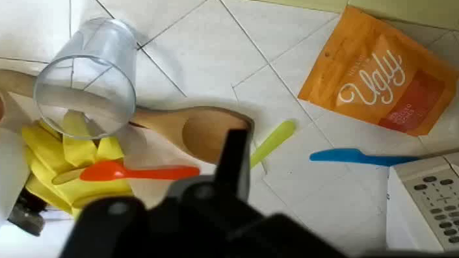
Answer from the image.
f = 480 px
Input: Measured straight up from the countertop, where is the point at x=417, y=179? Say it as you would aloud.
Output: Six centimetres
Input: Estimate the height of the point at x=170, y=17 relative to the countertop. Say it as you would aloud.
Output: Zero centimetres
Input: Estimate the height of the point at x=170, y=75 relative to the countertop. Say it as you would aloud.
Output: Zero centimetres
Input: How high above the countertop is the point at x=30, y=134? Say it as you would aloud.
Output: Three centimetres
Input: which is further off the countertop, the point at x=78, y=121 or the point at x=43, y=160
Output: The point at x=78, y=121
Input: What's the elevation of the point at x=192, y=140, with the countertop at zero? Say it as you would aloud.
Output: Three centimetres
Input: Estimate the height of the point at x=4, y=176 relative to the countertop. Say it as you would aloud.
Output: Eight centimetres
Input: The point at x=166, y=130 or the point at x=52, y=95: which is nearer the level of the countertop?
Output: The point at x=166, y=130
